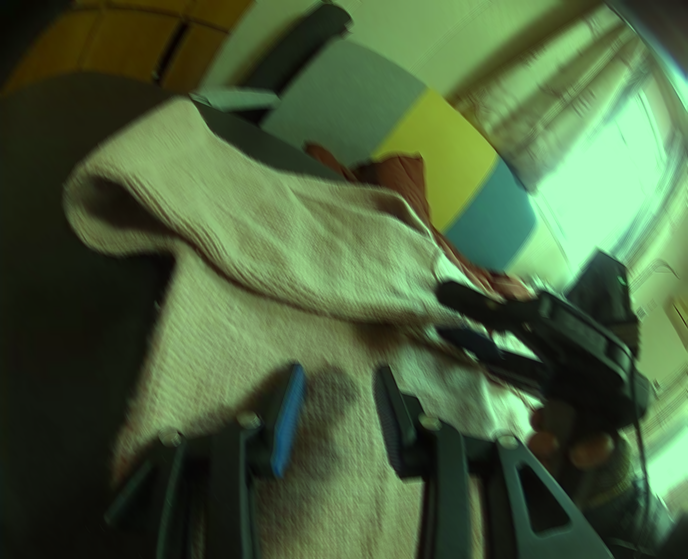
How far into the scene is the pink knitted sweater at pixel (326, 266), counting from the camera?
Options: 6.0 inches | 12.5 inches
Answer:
6.0 inches
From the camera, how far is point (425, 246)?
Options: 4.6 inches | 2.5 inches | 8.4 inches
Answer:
8.4 inches
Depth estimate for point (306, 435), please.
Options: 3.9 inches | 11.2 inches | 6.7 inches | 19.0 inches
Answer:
3.9 inches
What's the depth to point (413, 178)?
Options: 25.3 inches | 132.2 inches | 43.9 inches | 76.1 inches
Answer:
25.3 inches
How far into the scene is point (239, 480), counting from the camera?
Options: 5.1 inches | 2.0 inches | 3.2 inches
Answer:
2.0 inches
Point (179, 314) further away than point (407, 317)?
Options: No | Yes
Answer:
No
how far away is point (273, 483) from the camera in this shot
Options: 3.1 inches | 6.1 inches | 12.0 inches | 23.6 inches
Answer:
3.1 inches
